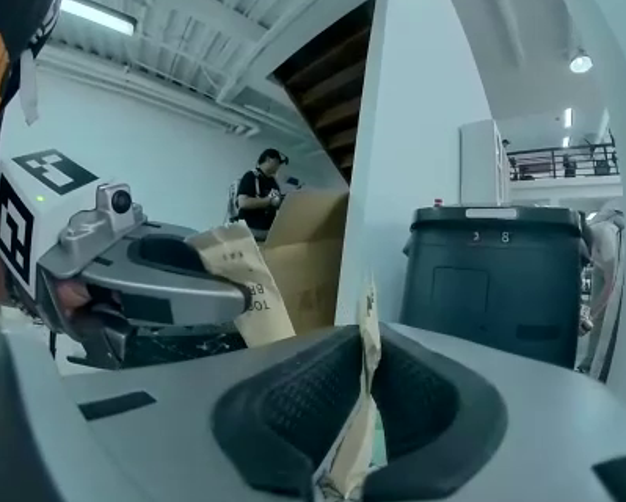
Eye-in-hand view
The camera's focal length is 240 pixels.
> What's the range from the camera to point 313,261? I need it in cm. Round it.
~103 centimetres
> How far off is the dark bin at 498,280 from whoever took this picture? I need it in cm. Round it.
~50 centimetres
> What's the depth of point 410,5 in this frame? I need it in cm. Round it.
~89 centimetres
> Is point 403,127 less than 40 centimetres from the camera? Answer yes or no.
no
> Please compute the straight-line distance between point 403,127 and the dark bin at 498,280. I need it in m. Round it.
~0.79 metres
